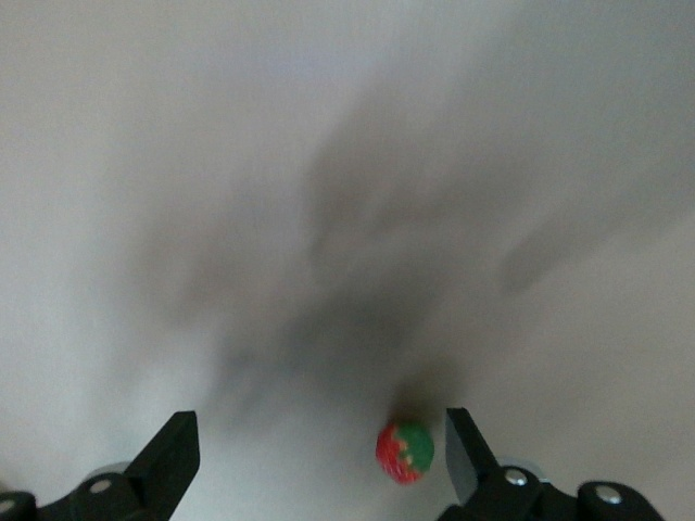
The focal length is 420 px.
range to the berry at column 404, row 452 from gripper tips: 2.8 inches
